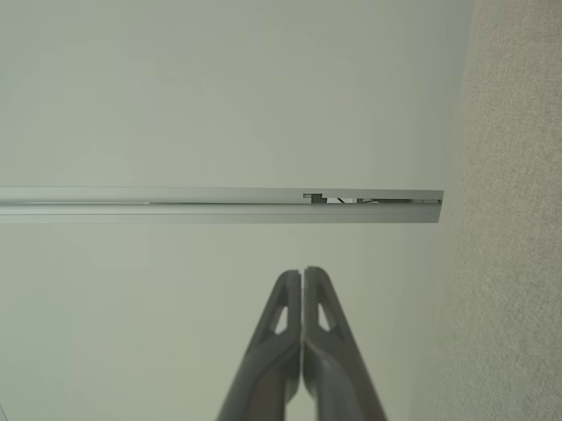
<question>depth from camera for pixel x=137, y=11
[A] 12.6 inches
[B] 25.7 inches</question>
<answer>B</answer>
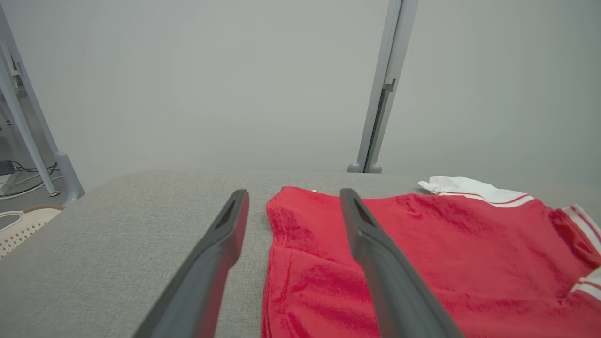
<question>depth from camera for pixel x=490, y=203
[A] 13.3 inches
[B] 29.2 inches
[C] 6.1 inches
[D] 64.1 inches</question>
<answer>A</answer>
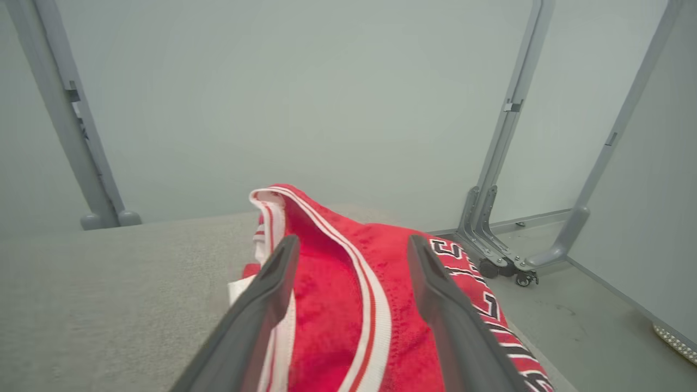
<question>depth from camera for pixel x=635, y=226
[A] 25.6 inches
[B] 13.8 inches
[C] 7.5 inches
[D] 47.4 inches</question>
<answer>A</answer>
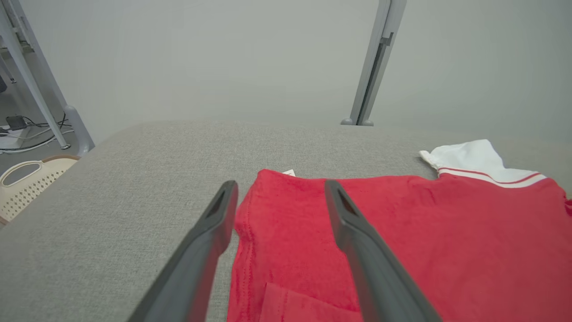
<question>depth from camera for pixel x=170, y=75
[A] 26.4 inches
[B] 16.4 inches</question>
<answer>A</answer>
